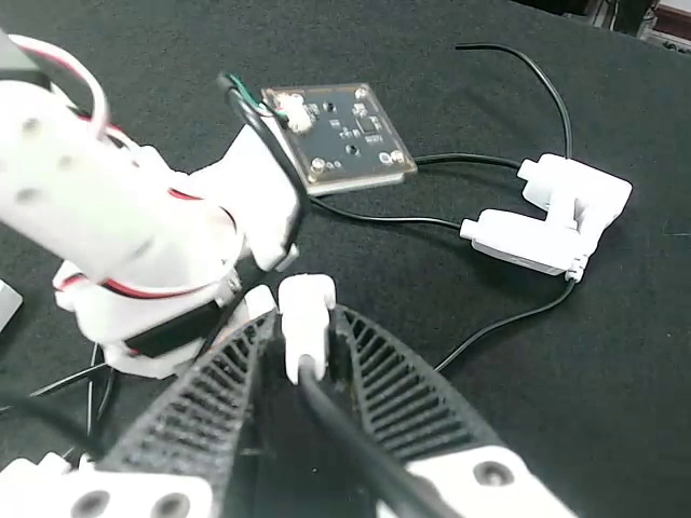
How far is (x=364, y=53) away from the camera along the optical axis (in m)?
0.348

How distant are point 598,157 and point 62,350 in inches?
12.57

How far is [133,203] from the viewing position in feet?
0.430

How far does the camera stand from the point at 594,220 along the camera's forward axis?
25.9cm

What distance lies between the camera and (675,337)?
0.807 feet

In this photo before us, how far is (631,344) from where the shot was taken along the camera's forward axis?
0.244m

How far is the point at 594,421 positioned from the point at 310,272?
153 mm

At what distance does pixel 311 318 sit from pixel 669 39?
1.680 meters

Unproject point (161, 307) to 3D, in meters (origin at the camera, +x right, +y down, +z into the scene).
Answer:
(-0.054, 0.017, 0.150)

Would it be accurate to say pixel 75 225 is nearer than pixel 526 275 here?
Yes

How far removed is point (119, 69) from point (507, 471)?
0.353 meters

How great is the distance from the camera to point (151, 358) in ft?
0.548

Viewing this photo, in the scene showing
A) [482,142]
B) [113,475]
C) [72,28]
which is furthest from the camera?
[72,28]

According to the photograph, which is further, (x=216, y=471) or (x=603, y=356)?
(x=603, y=356)

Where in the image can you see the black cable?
(346,433)

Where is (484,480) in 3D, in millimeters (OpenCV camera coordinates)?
(23, 36, 77)

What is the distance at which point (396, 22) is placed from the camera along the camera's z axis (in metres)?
0.365

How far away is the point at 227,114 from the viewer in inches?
12.53

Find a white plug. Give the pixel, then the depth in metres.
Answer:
(306, 314), 0.131 metres
